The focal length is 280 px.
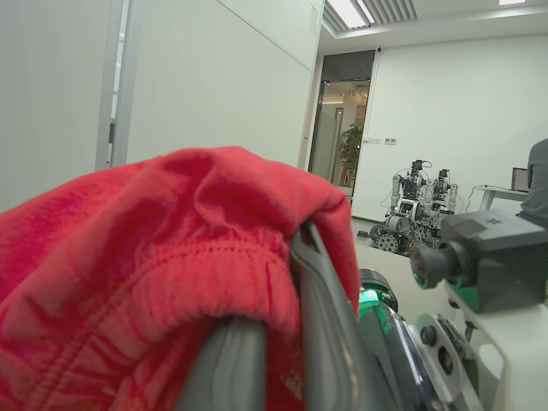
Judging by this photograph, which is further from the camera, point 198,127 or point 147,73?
point 198,127

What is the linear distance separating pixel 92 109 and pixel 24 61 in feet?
0.539

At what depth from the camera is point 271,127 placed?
4.464 ft

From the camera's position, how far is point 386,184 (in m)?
4.193

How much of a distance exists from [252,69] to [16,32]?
81.0 cm

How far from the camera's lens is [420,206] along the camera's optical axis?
2.830 metres

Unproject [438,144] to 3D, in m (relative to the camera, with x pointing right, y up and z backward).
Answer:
(2.300, 0.852, -3.821)

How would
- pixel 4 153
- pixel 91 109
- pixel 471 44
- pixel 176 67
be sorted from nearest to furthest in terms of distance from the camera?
1. pixel 4 153
2. pixel 91 109
3. pixel 176 67
4. pixel 471 44

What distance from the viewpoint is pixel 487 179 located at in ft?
11.163

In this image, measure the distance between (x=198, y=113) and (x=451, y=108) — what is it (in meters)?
3.985

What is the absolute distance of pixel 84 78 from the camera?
680 mm

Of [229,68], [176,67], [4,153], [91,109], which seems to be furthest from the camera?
[229,68]

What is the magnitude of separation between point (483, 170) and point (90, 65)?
4.211 m

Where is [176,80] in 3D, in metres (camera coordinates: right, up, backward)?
(-0.317, 0.410, -0.896)

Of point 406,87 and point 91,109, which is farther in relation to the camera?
point 406,87

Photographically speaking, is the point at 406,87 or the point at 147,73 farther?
the point at 406,87

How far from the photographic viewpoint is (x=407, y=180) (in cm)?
288.5

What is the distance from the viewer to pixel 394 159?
13.700ft

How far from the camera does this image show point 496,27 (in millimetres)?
3284

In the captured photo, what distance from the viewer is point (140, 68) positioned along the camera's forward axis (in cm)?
79.2

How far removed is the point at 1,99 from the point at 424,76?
14.841 feet

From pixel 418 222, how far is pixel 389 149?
1.776 m

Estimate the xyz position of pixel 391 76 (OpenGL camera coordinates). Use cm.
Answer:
(173.2, 191.0, -400.6)
